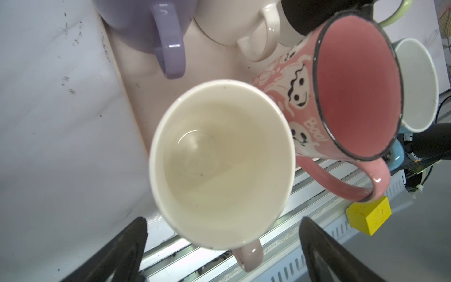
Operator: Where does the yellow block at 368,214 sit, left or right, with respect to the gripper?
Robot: Right
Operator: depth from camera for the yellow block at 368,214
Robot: 23.7 cm
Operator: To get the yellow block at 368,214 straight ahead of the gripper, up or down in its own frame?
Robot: Down
